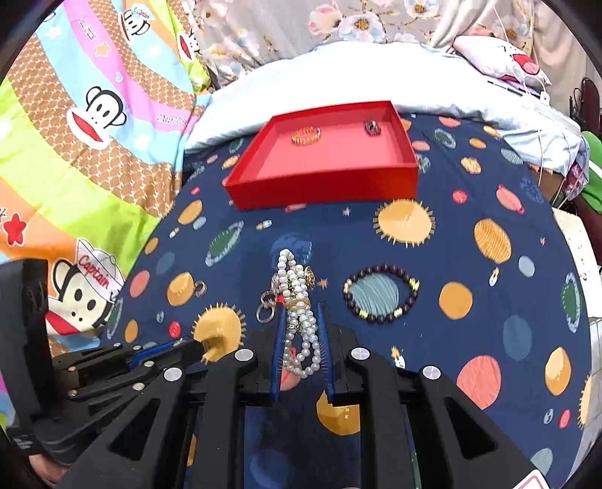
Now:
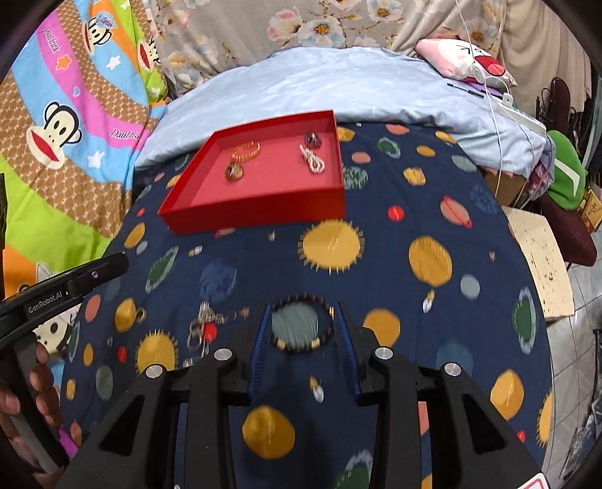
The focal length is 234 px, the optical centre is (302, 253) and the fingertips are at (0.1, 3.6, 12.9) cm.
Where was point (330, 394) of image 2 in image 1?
[411, 364]
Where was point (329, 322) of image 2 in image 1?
[409, 292]
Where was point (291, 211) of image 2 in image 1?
[364, 189]
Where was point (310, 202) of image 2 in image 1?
[382, 180]
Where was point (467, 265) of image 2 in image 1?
[523, 247]
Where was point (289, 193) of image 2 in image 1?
[363, 170]
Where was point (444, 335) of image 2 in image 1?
[508, 309]
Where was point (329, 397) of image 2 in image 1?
[410, 366]
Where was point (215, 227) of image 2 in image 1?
[284, 202]
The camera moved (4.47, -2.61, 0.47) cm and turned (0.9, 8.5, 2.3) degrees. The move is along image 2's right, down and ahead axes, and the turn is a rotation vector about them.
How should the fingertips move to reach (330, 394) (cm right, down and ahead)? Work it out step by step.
In image 1: (411, 364)
Lens distortion: too large to triangulate
Estimated depth ≈ 16.5 cm
Right of the camera ≈ 2.3 cm
Down from the camera ≈ 11.5 cm
From the fingertips = (right, down, depth) − fingertips = (2.3, 11.5, 16.5) − (0.1, 3.6, 12.9) = (2.2, 7.9, 3.6) cm
Would closing now pinch that exact spot? no
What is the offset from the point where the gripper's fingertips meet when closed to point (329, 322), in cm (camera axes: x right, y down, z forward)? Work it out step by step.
In image 1: (409, 292)
Lens distortion: too large to triangulate
Estimated depth ≈ 20.3 cm
Right of the camera ≈ 2.5 cm
Down from the camera ≈ 6.2 cm
From the fingertips = (right, down, depth) − fingertips = (2.5, 6.2, 20.3) − (0.1, 3.6, 12.9) = (2.4, 2.6, 7.4) cm
Would closing now pinch that exact spot? no
